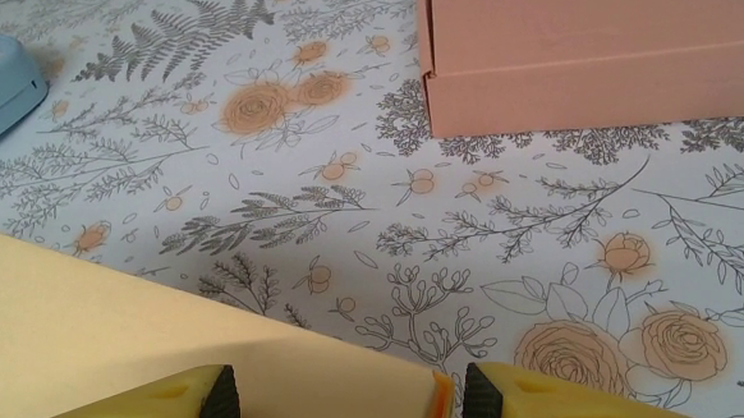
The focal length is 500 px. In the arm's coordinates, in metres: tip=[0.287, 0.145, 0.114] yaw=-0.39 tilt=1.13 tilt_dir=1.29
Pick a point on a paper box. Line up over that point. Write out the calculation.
Paper box: at (45, 332)
Going straight down, the gripper lands at: (352, 388)
Error right in the image ≈ -0.071 m
Error up in the image ≈ 0.016 m
Image right, in the arm's axes = (cos(yaw), sin(yaw)) = (cos(-0.39), sin(-0.39)) = (0.925, -0.380)
Image up, in the arm's axes = (-sin(yaw), cos(yaw)) = (0.380, 0.925)
Move = error right × image right + error up × image up = -0.071 × (0.925, -0.380) + 0.016 × (0.380, 0.925) = (-0.060, 0.042) m
New position = tip + move = (0.287, 0.145) + (-0.060, 0.042) = (0.227, 0.187) m
Distance to move = √((-0.060)² + 0.042²) = 0.073 m
Lined up to begin with (within 0.02 m)? 0.073 ≥ 0.02, so no
